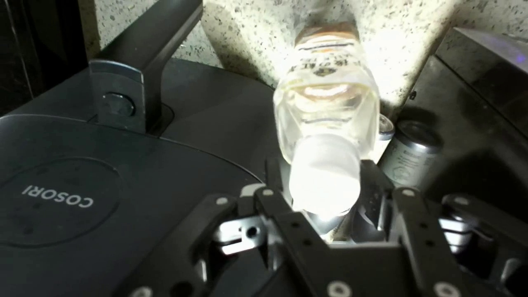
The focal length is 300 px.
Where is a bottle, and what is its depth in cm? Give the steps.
Position in the image: (325, 96)
Edge pixels: (276, 129), (379, 114)
Size in pixels = sqrt((379 - 276)**2 + (129 - 114)**2) = 104 px
Actual size ~ 5.7 cm
Distance = focal length * actual size / size in pixels = 300 * 5.7 / 104 = 16.4 cm
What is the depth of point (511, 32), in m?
0.28
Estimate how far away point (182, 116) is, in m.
0.23
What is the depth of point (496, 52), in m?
0.19
